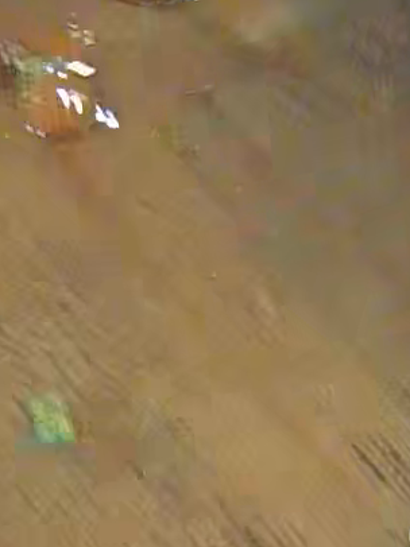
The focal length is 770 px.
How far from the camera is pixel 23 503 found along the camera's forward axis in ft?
2.523

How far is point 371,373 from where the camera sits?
82.0cm

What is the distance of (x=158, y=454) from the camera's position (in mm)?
806

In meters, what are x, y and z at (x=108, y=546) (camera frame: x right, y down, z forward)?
(-0.098, 0.282, 0.770)

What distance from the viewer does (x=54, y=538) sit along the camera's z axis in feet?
2.507

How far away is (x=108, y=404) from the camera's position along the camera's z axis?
804 millimetres

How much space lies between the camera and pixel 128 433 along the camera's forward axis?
0.810 m

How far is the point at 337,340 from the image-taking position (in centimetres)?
82.7

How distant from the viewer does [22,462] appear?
77.7 cm

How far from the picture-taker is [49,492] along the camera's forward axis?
778 mm
